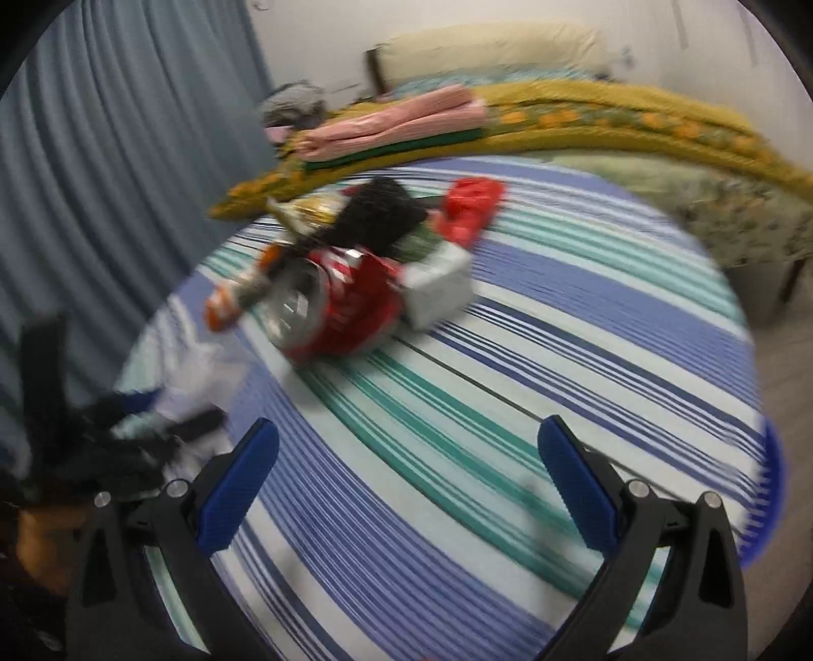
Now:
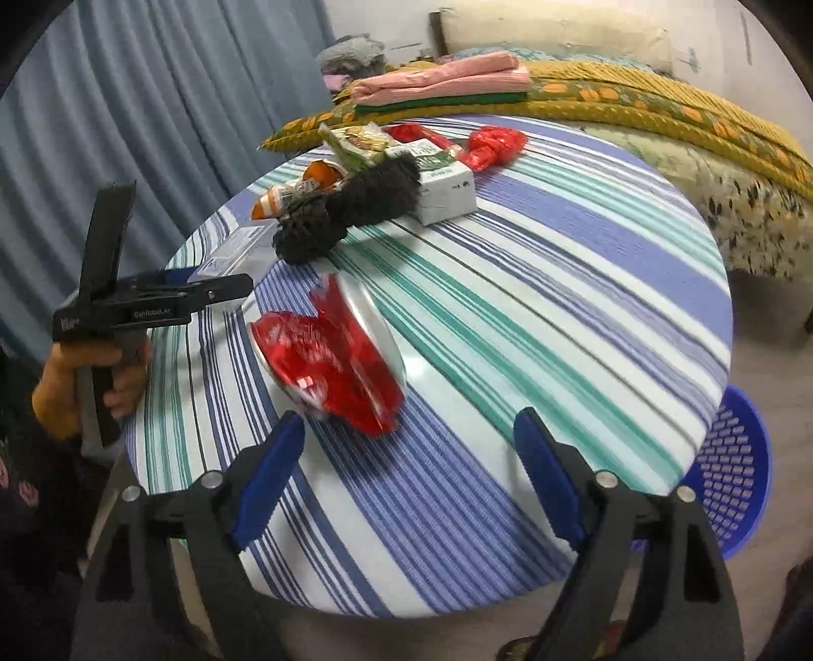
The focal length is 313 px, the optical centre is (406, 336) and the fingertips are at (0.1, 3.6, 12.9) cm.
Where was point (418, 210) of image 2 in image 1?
[409, 312]
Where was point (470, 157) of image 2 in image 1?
[454, 227]
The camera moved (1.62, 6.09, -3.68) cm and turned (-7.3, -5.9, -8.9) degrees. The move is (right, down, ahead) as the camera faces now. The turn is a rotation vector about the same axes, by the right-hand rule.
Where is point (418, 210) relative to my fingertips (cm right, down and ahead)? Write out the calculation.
In image 1: (409, 312)
Lens distortion: too large to triangulate
Depth: about 22.7 cm
Right of the camera: about 1.0 cm
Down from the camera: about -9.7 cm
From the fingertips = (right, down, depth) - fingertips = (1.0, -9.7, 22.7) - (0.1, 3.6, 12.9) = (0.9, -13.3, 9.8) cm
If I closed now, would that point be between the fingertips? no
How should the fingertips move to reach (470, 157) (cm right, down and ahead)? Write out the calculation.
In image 1: (454, 227)
Lens distortion: too large to triangulate
Depth: about 25.0 cm
Right of the camera: about 6.0 cm
Down from the camera: about -16.4 cm
From the fingertips = (right, down, depth) - fingertips = (6.0, -16.4, 25.0) - (0.1, 3.6, 12.9) = (5.9, -20.0, 12.1) cm
If I closed now, would that point be between the fingertips? no
